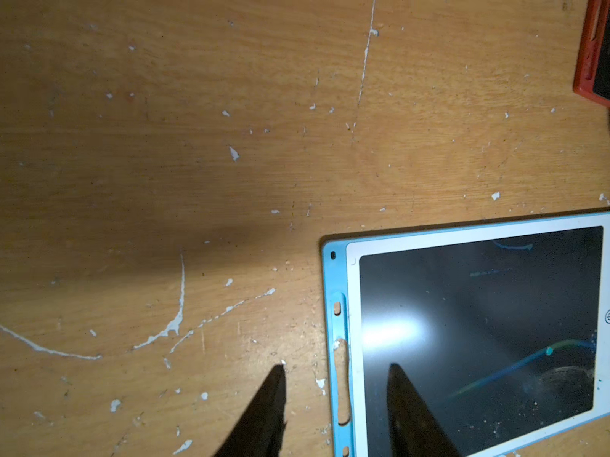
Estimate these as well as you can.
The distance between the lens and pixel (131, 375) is 15.5 centimetres.
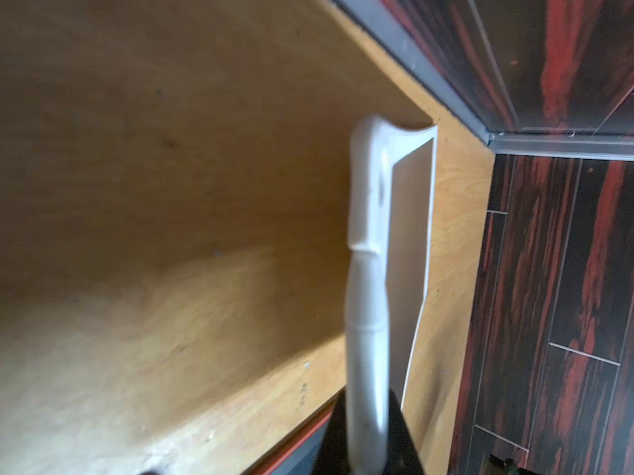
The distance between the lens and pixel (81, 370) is 8.9 centimetres.
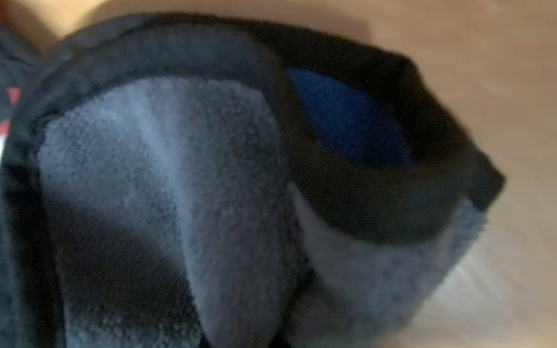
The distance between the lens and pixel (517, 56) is 8.2 centimetres.
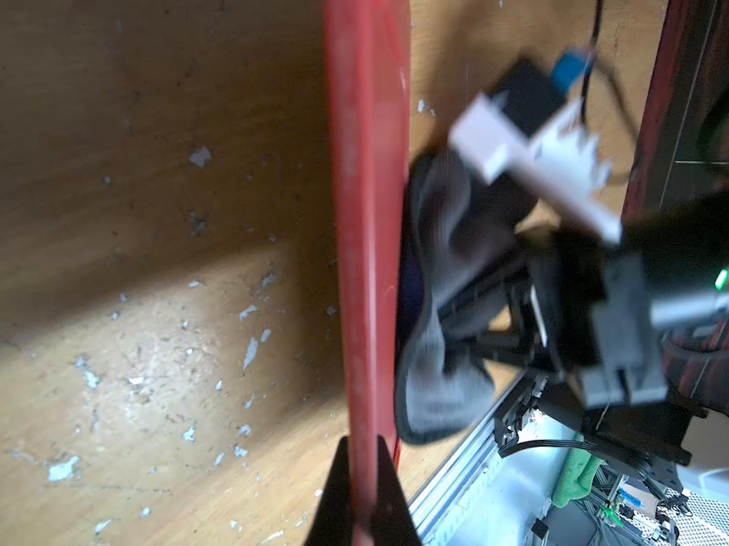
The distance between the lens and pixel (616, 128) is 38.2 centimetres.
